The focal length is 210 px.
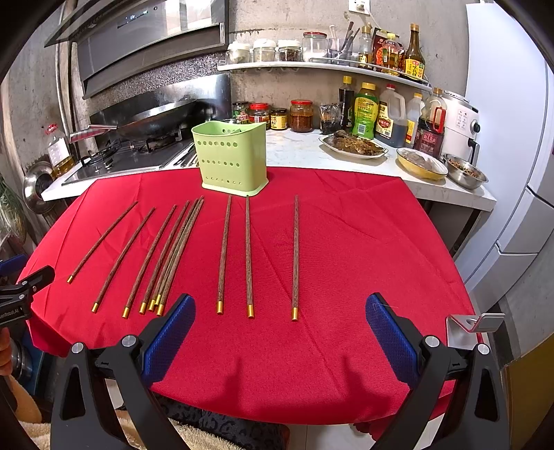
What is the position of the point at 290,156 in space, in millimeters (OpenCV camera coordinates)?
(32, -227, 573)

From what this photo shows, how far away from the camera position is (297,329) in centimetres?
22.3

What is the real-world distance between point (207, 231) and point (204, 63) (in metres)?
0.799

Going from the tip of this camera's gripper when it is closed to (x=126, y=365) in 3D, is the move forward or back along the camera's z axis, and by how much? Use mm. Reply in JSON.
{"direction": "back", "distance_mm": 80}

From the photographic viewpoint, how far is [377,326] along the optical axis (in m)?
0.093

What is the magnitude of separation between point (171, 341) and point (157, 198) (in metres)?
0.436

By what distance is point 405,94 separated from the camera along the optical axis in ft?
1.988

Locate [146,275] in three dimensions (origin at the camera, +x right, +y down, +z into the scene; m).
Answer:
(-0.198, 0.057, 0.271)

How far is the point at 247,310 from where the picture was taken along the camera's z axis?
0.240 meters

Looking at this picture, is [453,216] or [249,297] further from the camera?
[453,216]

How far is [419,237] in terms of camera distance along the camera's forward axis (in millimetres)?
326

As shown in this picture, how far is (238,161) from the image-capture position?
368 millimetres

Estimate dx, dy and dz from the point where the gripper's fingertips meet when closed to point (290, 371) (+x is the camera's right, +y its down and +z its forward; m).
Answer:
(0.010, 0.101, 0.057)

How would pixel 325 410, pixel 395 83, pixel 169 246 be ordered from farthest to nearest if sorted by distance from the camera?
pixel 395 83, pixel 169 246, pixel 325 410

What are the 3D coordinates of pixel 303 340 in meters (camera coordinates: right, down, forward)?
(0.026, 0.112, 0.212)

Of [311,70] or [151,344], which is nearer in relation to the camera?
[151,344]

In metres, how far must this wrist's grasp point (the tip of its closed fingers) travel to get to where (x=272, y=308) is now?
0.123

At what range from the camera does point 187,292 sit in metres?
0.255

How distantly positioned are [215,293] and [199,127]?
0.336 metres

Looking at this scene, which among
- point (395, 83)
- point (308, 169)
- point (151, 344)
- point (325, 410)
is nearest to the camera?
point (151, 344)

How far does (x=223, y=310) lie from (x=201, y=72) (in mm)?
928

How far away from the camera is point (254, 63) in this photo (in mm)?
545

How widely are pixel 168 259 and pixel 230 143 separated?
0.735 ft

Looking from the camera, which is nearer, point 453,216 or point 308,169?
point 308,169

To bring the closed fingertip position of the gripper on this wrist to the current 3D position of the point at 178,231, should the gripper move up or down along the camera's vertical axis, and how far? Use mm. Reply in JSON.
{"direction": "up", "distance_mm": 46}

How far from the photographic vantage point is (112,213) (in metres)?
0.388

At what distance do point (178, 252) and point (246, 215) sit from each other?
13.3 centimetres
